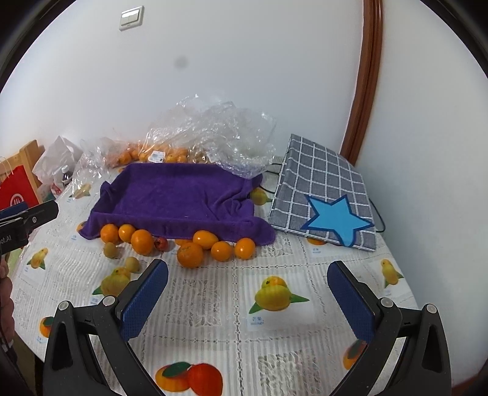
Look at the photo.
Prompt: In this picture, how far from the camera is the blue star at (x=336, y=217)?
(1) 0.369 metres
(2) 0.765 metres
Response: 1

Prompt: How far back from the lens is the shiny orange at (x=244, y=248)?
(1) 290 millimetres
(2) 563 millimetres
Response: 1

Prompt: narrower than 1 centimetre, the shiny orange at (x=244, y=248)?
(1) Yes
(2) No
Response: 2

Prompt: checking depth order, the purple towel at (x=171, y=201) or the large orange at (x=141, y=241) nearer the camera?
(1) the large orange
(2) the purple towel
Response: 1

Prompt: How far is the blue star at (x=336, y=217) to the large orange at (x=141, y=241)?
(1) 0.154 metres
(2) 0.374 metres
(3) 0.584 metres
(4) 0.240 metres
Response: 2

